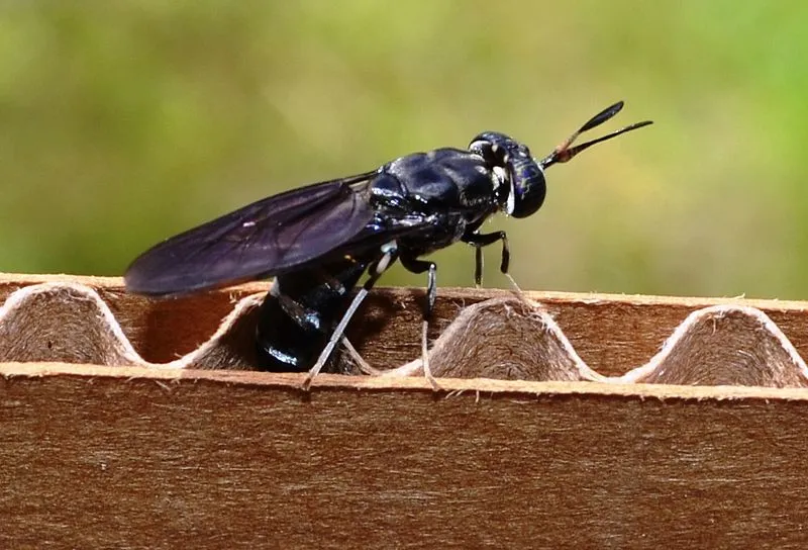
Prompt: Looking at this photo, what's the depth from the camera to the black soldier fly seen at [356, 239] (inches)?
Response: approx. 2.0 inches

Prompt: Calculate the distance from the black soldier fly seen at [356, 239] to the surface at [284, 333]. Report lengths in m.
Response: approx. 0.004 meters

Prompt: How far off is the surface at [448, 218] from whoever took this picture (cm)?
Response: approx. 5.1 centimeters

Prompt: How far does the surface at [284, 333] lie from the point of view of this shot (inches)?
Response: approx. 2.0 inches

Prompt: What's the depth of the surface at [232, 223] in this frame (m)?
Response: approx. 0.048 meters

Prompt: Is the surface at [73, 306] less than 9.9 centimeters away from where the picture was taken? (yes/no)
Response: yes

